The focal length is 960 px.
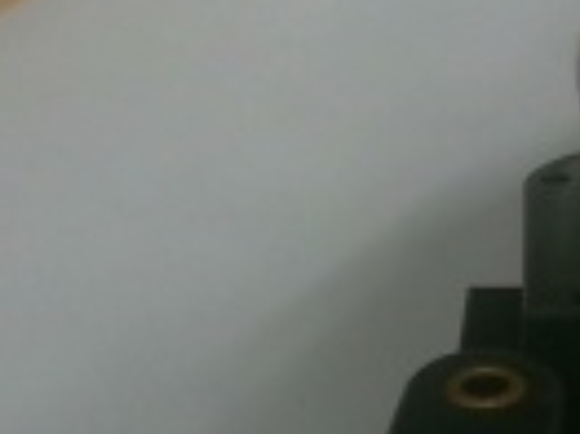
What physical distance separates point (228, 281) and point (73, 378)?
0.03 metres

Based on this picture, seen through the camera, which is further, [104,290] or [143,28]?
[143,28]

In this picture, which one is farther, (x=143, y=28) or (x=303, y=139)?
(x=143, y=28)

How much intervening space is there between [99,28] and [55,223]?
4.7 centimetres

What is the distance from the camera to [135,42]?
22.1cm

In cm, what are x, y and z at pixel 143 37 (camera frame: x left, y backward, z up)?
(3.0, -22.1, 3.9)

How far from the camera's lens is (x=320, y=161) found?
0.644 feet

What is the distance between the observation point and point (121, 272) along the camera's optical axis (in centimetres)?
19.6

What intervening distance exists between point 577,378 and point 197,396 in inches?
4.41

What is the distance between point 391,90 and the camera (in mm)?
200

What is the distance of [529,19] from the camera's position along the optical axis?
199mm

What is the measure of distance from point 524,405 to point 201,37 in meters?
0.16

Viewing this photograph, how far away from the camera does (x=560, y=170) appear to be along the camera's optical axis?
0.362 ft

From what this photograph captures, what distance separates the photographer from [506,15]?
0.660ft

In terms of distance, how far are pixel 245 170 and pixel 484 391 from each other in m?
0.13

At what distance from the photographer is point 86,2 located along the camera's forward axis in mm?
230

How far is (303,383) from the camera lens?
17.7 cm

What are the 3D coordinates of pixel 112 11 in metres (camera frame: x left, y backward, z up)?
(0.037, -0.227, 0.045)

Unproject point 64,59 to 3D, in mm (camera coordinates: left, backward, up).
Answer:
(46, -224, 34)

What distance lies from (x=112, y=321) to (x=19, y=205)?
0.03m
